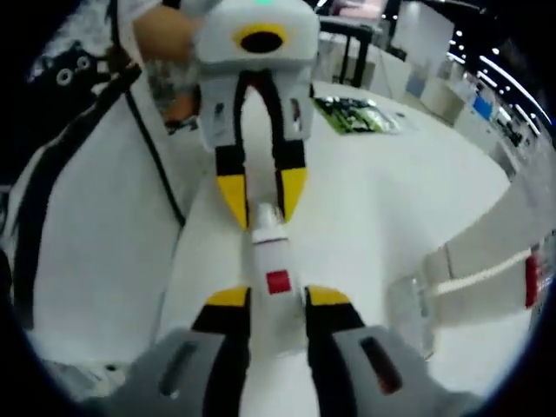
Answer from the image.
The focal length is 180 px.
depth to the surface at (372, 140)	9 inches
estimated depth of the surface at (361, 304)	5 inches
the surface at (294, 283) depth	5 inches
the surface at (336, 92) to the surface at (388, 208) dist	12 inches
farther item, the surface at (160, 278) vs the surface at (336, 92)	the surface at (336, 92)
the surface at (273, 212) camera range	6 inches
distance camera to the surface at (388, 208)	7 inches
